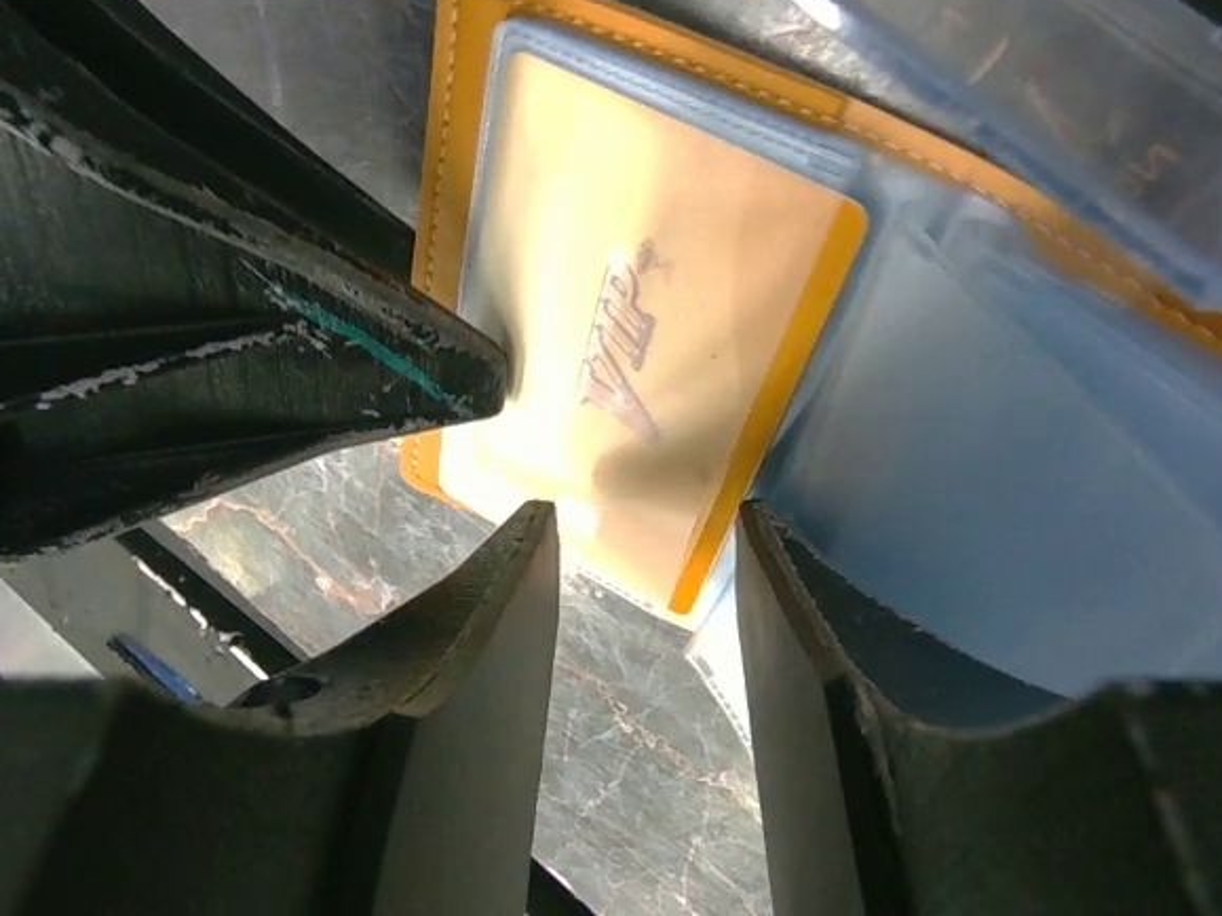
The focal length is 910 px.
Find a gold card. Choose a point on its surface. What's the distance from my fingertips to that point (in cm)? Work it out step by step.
Where the fingertips would meet: pixel (646, 518), depth ≈ 14.9 cm
Gold card: pixel (661, 250), depth ≈ 12.9 cm
Ahead = object depth − fingertip depth = 12.9 − 14.9 = -2.0 cm
Right of the fingertips ≈ 0.2 cm
Down from the fingertips ≈ -4.0 cm
Straight-line distance = √(ahead² + right² + down²) = √((-2.0)² + 0.2² + (-4.0)²) = 4.5 cm
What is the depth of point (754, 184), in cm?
11.8
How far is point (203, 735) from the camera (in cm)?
3.8
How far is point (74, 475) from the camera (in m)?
0.127
